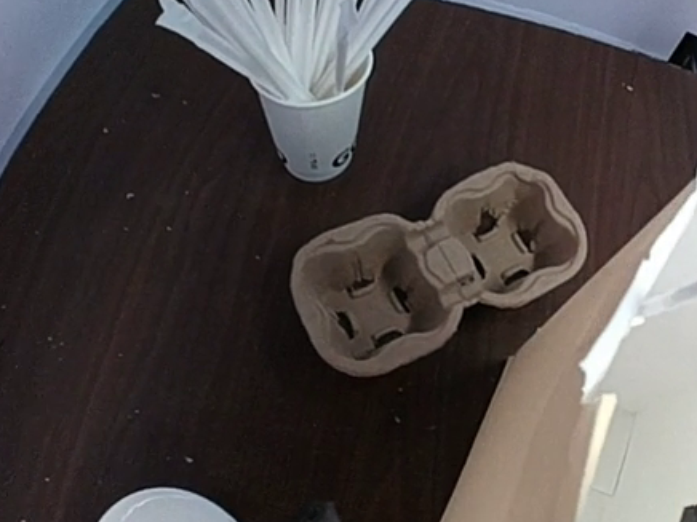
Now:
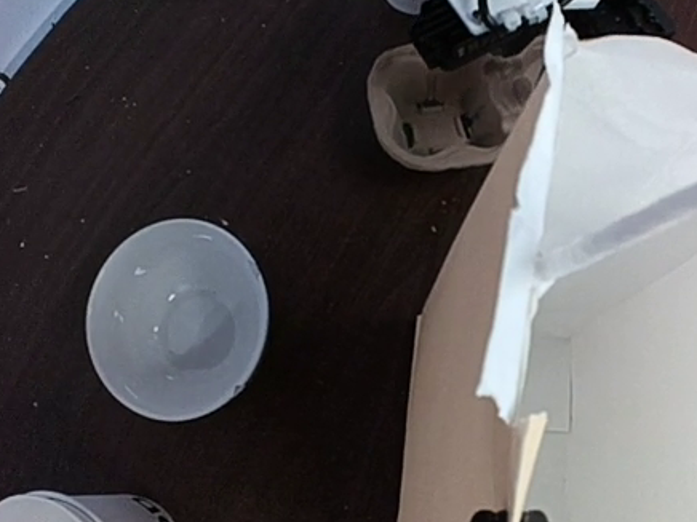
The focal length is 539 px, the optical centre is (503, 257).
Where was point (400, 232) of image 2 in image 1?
[365, 431]
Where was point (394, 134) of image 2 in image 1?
[331, 339]
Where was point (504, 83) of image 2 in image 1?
[431, 250]
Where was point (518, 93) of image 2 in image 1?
[449, 259]
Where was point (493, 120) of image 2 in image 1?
[428, 293]
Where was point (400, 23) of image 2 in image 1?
[309, 193]
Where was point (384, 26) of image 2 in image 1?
[292, 201]
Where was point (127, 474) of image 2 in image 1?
out of view
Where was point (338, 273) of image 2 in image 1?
[316, 489]
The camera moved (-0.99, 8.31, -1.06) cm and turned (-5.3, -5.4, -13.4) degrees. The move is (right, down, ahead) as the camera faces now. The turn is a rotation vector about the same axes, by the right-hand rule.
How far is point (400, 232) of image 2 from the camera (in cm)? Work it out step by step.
Same point in image 1: (365, 431)
Lens distortion: too large to triangulate
Depth by eye: about 37.6 cm
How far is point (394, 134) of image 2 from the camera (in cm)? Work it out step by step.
Same point in image 1: (331, 339)
Lens distortion: too large to triangulate
Depth by eye: about 35.0 cm
